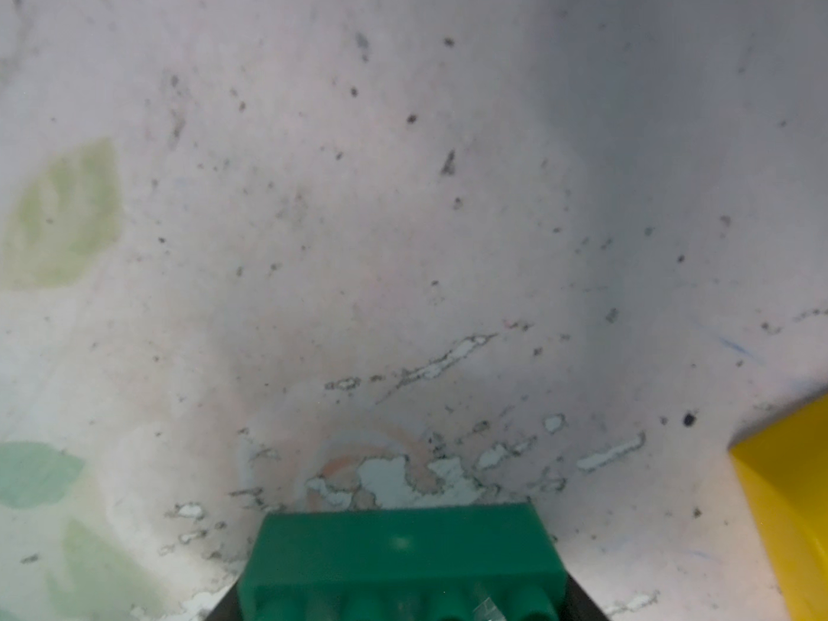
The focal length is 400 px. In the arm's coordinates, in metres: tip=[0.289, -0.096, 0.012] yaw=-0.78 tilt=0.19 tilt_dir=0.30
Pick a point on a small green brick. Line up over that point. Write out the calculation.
Small green brick: at (426, 591)
Spot straight below the gripper: (404, 572)
Gap right in the picture ≈ 0.003 m
Gap up in the picture ≈ 0.013 m (measured parallel to the ground, though from here the point appears below the landing spot)
Picture right, in the arm's axes = (cos(yaw), sin(yaw)) = (cos(-0.78), sin(-0.78)) = (0.711, -0.703)
Picture up, in the arm's axes = (-sin(yaw), cos(yaw)) = (0.703, 0.711)
Move = gap right × picture right + gap up × picture up = 0.003 × (0.711, -0.703) + 0.013 × (0.703, 0.711) = (0.011, 0.007) m
Goal = tip + move = (0.289, -0.096) + (0.011, 0.007) = (0.300, -0.089) m
Distance to move = √(0.011² + 0.007²) = 0.013 m
Lined up before the move (within 0.02 m)? 0.013 < 0.02, so yes
